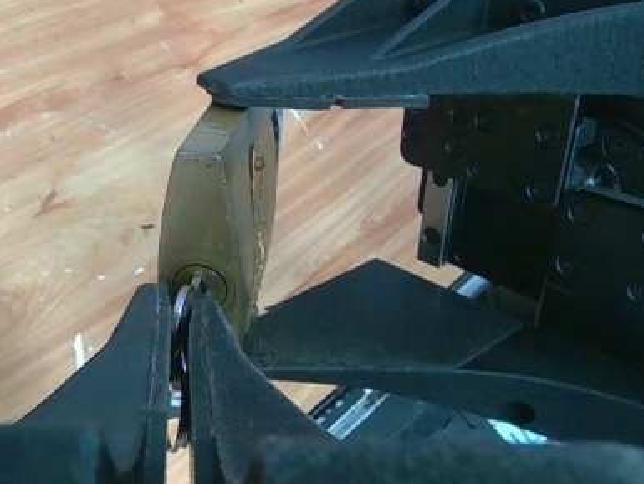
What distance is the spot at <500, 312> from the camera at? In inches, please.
around 8.4 inches
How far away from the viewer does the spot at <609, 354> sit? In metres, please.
around 0.201 metres
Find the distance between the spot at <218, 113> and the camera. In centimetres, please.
around 15.9 centimetres
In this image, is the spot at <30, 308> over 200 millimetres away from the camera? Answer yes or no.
yes
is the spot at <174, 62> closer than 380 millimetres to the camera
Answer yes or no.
no
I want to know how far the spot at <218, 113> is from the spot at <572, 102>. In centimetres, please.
around 8.8 centimetres
